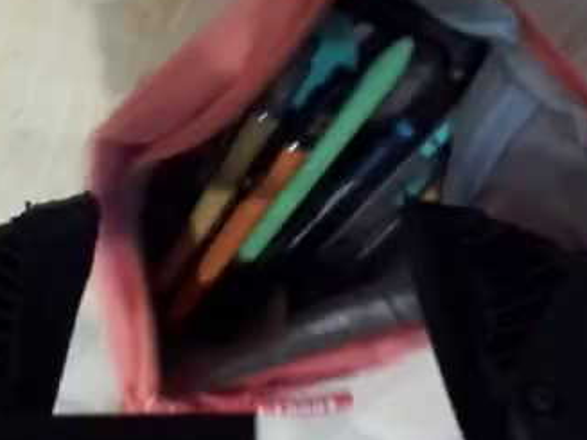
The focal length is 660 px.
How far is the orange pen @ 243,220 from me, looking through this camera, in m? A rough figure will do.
Approx. 0.25 m.
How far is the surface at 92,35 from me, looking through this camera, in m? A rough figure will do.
Approx. 0.26 m.
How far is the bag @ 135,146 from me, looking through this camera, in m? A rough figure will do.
Approx. 0.20 m.
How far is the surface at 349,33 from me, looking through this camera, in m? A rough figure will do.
Approx. 0.21 m.
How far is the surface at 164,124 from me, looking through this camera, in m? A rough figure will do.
Approx. 0.19 m.
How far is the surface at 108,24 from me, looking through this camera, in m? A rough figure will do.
Approx. 0.25 m.
